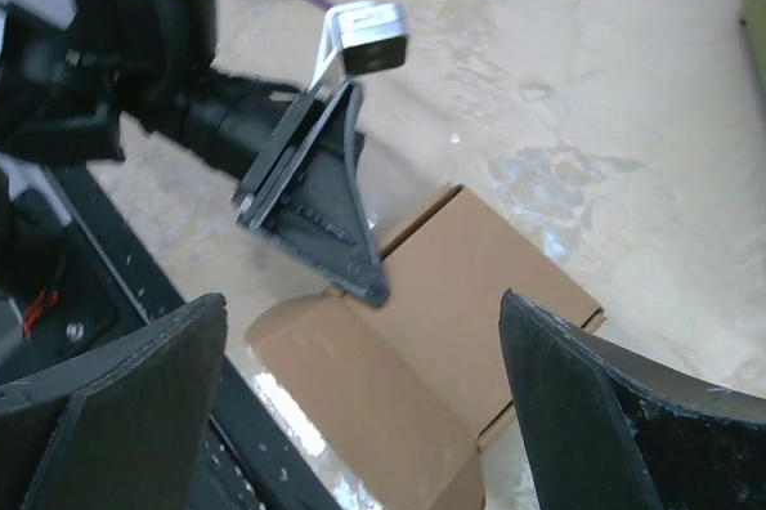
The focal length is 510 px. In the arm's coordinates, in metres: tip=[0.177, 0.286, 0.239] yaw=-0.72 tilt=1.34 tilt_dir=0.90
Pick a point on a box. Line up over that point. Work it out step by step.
Box: at (401, 383)
Where the gripper would land: (410, 381)
Error right in the image ≈ -0.004 m
Error up in the image ≈ -0.001 m
Image right, in the arm's axes = (cos(yaw), sin(yaw)) = (cos(-0.72), sin(-0.72)) = (0.752, -0.659)
Image up, in the arm's axes = (-sin(yaw), cos(yaw)) = (0.659, 0.752)
Move = error right * image right + error up * image up = -0.004 * (0.752, -0.659) + (-0.001) * (0.659, 0.752) = (-0.004, 0.002) m
Target = tip + move = (0.177, 0.286) + (-0.004, 0.002) = (0.173, 0.288) m
Distance to move = sqrt((-0.004)^2 + 0.002^2) = 0.004 m
Lined up before the move (within 0.02 m)? 0.004 < 0.02, so yes
